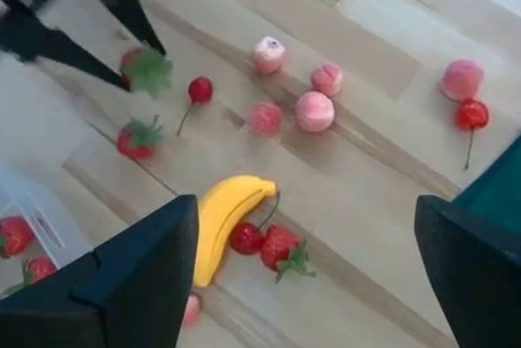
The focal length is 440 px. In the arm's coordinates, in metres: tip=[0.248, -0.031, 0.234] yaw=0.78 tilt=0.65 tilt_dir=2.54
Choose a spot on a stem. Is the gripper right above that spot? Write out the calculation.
Stem: pixel (277, 192)
Going straight down, the gripper lands at: (335, 249)
Offset right in the image ≈ -0.046 m
Offset up in the image ≈ 0.046 m
Image right, in the arm's axes = (cos(yaw), sin(yaw)) = (cos(0.78), sin(0.78)) = (0.711, 0.703)
Image up, in the arm's axes = (-sin(yaw), cos(yaw)) = (-0.703, 0.711)
Move = offset right × image right + offset up × image up = -0.046 × (0.711, 0.703) + 0.046 × (-0.703, 0.711) = (-0.065, 0.000) m
New position = tip + move = (0.248, -0.031) + (-0.065, 0.000) = (0.183, -0.031) m
Length of the move = √((-0.065)² + 0.000²) = 0.065 m
Lined up (within 0.02 m)? 0.065 ≥ 0.02, so no
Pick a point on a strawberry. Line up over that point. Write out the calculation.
Strawberry: pixel (284, 255)
Going straight down, the gripper lands at: (335, 249)
Offset right in the image ≈ -0.037 m
Offset up in the image ≈ -0.004 m
Image right, in the arm's axes = (cos(yaw), sin(yaw)) = (cos(0.78), sin(0.78)) = (0.711, 0.703)
Image up, in the arm's axes = (-sin(yaw), cos(yaw)) = (-0.703, 0.711)
Move = offset right × image right + offset up × image up = -0.037 × (0.711, 0.703) + (-0.004) × (-0.703, 0.711) = (-0.023, -0.029) m
New position = tip + move = (0.248, -0.031) + (-0.023, -0.029) = (0.225, -0.060) m
Length of the move = √((-0.023)² + (-0.029)²) = 0.037 m
Lined up already (within 0.02 m)? 0.037 ≥ 0.02, so no
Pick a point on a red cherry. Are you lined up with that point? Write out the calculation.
Red cherry: pixel (245, 236)
Going straight down, the gripper lands at: (335, 249)
Offset right in the image ≈ -0.067 m
Offset up in the image ≈ 0.009 m
Image right, in the arm's axes = (cos(yaw), sin(yaw)) = (cos(0.78), sin(0.78)) = (0.711, 0.703)
Image up, in the arm's axes = (-sin(yaw), cos(yaw)) = (-0.703, 0.711)
Move = offset right × image right + offset up × image up = -0.067 × (0.711, 0.703) + 0.009 × (-0.703, 0.711) = (-0.054, -0.041) m
New position = tip + move = (0.248, -0.031) + (-0.054, -0.041) = (0.194, -0.072) m
Length of the move = √((-0.054)² + (-0.041)²) = 0.068 m
Lined up (within 0.02 m)? 0.068 ≥ 0.02, so no
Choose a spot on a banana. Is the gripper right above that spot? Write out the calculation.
Banana: pixel (240, 192)
Going straight down, the gripper lands at: (335, 249)
Offset right in the image ≈ -0.071 m
Offset up in the image ≈ 0.042 m
Image right, in the arm's axes = (cos(yaw), sin(yaw)) = (cos(0.78), sin(0.78)) = (0.711, 0.703)
Image up, in the arm's axes = (-sin(yaw), cos(yaw)) = (-0.703, 0.711)
Move = offset right × image right + offset up × image up = -0.071 × (0.711, 0.703) + 0.042 × (-0.703, 0.711) = (-0.080, -0.020) m
New position = tip + move = (0.248, -0.031) + (-0.080, -0.020) = (0.168, -0.051) m
Length of the move = √((-0.080)² + (-0.020)²) = 0.082 m
Lined up (within 0.02 m)? 0.082 ≥ 0.02, so no
